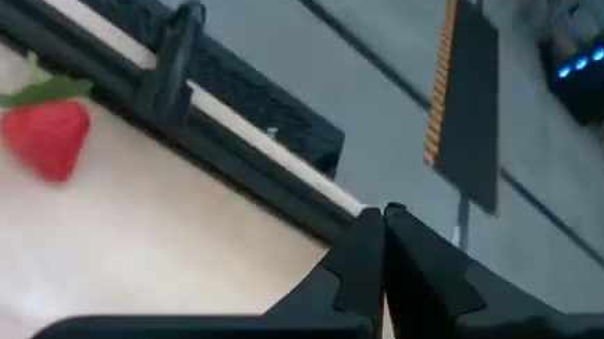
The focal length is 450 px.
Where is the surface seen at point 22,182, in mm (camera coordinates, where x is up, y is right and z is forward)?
(-5, -115, 196)

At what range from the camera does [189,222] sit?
0.764 feet

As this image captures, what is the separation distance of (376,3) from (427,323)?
2.076 m

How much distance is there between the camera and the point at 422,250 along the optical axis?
0.079 m

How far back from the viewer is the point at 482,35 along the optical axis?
100.38 inches

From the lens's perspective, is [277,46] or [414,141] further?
[414,141]

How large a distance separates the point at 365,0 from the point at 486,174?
954mm

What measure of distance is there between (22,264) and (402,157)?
1.564 m

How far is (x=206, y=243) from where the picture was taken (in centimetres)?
23.4

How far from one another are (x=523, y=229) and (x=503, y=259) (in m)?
0.282

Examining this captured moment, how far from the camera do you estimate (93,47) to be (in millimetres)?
213

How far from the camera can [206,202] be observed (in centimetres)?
24.2

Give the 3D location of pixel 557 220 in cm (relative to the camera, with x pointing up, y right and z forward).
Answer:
(-26.8, 134.3, 227.4)

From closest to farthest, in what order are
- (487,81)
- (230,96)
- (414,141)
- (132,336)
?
(132,336)
(230,96)
(414,141)
(487,81)

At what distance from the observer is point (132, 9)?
22.41 inches

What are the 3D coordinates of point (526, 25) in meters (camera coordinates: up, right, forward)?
(1.046, 1.634, 3.097)

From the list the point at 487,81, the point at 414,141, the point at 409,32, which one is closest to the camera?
the point at 414,141

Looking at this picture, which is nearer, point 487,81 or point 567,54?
point 487,81

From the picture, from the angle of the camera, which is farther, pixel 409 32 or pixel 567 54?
pixel 567 54

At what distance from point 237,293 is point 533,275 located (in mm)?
2054

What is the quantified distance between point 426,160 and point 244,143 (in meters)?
1.608

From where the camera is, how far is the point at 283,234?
0.863 feet

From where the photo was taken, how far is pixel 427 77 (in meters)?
2.008
